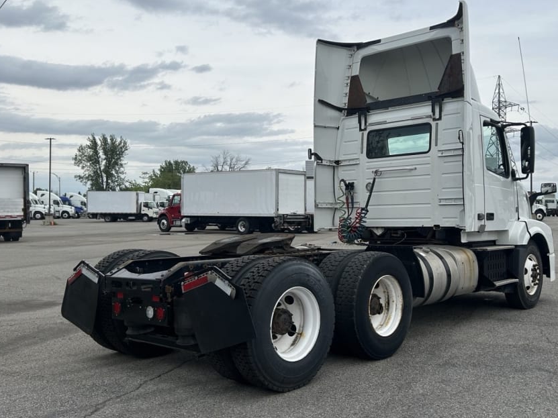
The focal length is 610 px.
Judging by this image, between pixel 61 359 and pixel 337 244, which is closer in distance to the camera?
pixel 61 359

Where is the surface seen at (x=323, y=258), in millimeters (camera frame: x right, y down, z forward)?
(433, 476, 5836)

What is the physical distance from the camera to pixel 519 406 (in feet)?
13.9

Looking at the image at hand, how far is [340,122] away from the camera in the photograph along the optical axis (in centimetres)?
821

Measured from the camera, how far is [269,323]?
446 cm

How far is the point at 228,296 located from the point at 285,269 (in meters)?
0.57

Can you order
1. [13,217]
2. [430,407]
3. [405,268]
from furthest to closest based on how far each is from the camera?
[13,217] > [405,268] > [430,407]

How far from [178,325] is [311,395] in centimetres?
112

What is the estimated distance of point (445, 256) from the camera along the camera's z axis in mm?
6877

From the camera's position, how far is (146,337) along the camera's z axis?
194 inches

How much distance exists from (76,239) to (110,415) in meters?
24.0

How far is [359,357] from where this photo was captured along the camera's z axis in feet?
18.1

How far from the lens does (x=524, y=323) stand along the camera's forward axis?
285 inches

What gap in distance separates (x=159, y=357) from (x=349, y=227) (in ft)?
10.4

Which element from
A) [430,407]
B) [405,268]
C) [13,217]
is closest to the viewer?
[430,407]

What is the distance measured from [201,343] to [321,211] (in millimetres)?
4023

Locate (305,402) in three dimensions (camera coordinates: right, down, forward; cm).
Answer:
(19, 141, 440)

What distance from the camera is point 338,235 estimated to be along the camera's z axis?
8.13 meters

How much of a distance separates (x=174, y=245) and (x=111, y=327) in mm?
17324

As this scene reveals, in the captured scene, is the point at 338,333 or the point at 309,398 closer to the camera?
the point at 309,398

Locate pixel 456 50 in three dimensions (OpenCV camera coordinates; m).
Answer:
(2.10, -1.87, 7.14)

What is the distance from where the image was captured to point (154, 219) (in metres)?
54.1

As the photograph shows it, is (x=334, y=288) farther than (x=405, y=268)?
No
